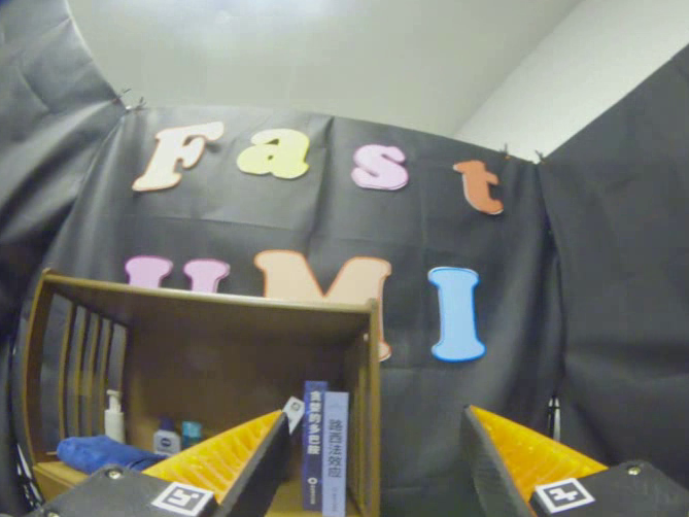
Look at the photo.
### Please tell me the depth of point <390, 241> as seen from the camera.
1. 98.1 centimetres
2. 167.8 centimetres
1

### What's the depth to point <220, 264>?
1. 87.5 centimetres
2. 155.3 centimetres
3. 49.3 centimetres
1

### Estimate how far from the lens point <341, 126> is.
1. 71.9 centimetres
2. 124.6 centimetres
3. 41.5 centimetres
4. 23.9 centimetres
2

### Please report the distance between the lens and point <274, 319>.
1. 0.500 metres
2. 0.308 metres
1

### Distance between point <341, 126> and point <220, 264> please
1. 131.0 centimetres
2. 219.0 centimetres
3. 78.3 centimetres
3

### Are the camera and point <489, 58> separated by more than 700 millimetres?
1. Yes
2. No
1

